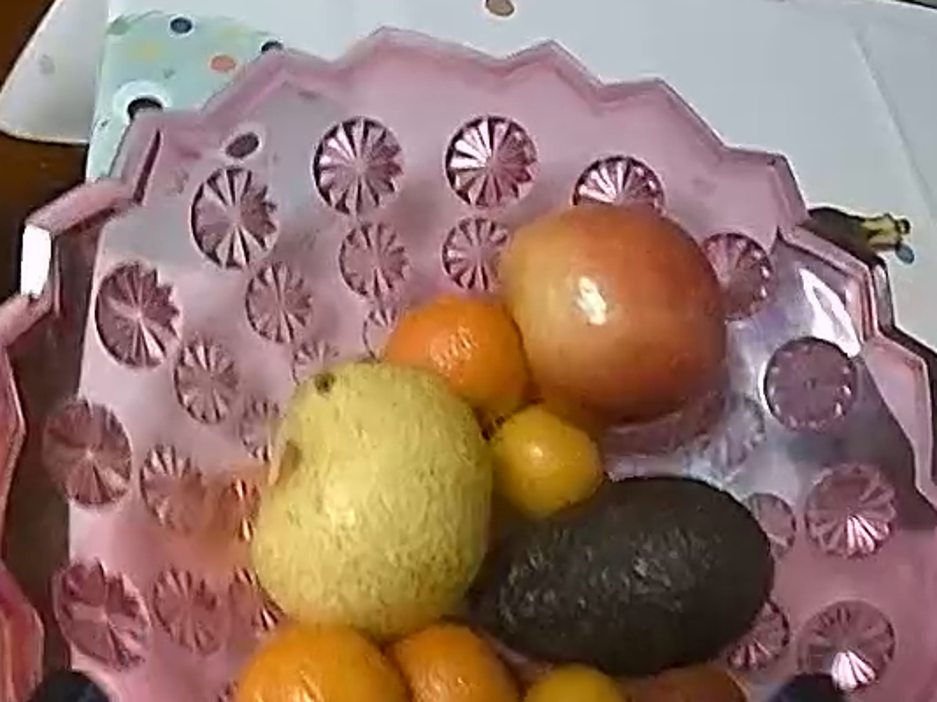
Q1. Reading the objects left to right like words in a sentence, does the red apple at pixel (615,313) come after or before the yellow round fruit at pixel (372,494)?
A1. after

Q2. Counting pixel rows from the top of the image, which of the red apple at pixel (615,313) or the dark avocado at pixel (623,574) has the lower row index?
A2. the red apple

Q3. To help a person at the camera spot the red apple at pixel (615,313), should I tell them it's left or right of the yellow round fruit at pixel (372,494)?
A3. right

